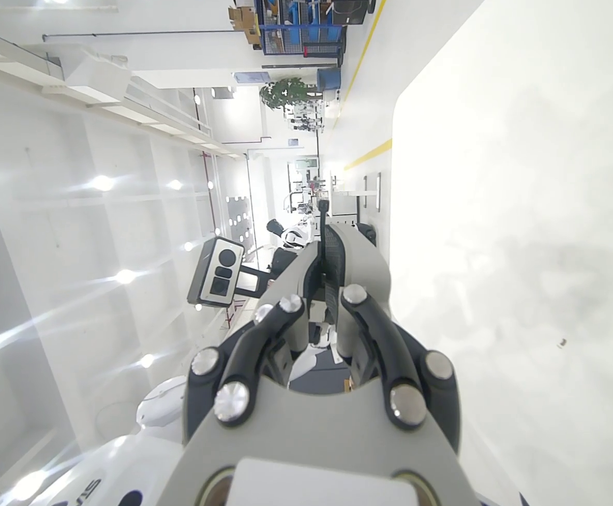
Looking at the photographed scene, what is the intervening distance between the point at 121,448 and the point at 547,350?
0.590 meters

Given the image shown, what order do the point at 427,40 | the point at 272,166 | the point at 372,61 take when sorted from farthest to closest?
the point at 272,166 > the point at 372,61 > the point at 427,40

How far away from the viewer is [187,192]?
6.479 metres

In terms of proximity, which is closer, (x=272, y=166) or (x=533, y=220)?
(x=533, y=220)

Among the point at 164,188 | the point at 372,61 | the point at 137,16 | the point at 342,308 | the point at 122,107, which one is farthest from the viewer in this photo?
the point at 164,188

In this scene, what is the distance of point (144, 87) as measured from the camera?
5025mm

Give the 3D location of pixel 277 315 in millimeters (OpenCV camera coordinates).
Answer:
(-10, 22, 84)

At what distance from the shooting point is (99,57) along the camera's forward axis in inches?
156.06

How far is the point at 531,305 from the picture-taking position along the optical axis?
0.764 ft

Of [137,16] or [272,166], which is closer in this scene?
[137,16]

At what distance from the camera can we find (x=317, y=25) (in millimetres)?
3471

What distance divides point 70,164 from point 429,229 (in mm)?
5848

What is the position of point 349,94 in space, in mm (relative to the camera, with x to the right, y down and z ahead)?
(792, -2855, 3907)

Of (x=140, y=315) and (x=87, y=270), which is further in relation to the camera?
(x=140, y=315)

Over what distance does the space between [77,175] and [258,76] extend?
374.5 cm

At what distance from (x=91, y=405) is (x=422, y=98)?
5.896m

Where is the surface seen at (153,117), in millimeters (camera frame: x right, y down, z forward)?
(-3351, -3002, 5157)

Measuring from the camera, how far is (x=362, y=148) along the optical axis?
337.0 centimetres

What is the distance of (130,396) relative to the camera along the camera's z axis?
473.0 cm

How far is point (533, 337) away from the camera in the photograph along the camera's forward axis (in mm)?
234

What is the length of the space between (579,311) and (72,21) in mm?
6938

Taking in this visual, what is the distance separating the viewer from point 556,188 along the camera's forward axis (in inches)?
7.69

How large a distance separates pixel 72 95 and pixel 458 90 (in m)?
6.544
